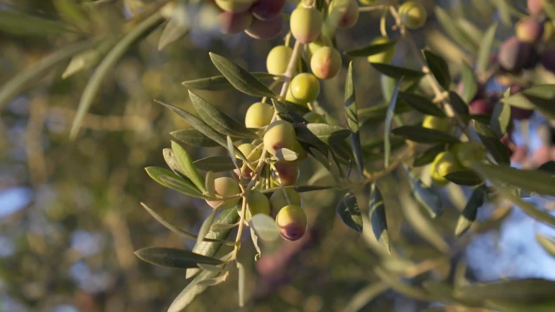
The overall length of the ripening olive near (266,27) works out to 1.8 cm.
